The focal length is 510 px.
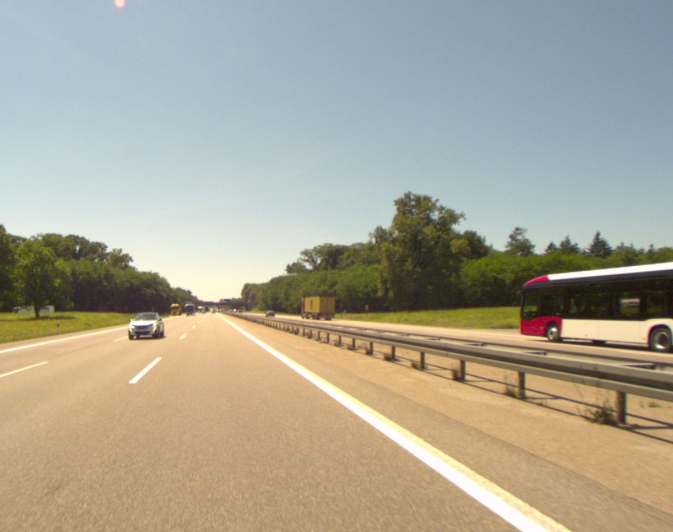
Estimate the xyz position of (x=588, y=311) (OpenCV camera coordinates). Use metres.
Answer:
(10.51, 2.19, 26.02)

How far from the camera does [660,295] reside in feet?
80.3

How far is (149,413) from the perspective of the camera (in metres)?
7.59

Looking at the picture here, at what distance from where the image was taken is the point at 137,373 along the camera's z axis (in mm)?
12603

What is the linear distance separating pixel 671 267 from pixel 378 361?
12611 mm

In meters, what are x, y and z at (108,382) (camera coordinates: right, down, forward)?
(-5.49, 2.74, 11.10)

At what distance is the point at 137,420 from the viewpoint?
7066 mm

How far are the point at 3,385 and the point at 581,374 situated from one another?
1145 cm

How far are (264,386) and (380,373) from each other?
3443 mm

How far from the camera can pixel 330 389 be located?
33.7ft

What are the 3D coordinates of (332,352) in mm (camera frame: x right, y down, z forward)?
(-406, 3100, 18511)

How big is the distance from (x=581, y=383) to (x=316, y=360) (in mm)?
9329

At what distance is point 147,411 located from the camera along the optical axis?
7.77m

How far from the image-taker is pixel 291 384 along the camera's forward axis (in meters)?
10.8

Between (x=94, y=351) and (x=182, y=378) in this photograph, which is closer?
(x=182, y=378)

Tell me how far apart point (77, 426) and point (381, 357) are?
1126 centimetres

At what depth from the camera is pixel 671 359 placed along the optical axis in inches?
783

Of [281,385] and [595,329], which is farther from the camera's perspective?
[595,329]

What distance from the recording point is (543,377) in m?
8.00

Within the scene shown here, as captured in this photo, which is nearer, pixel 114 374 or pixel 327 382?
pixel 327 382

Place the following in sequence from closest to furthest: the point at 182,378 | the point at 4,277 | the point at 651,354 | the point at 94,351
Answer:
the point at 182,378, the point at 94,351, the point at 651,354, the point at 4,277

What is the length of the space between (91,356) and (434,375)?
40.5 ft

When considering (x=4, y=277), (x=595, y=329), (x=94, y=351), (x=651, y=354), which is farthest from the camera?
(x=4, y=277)
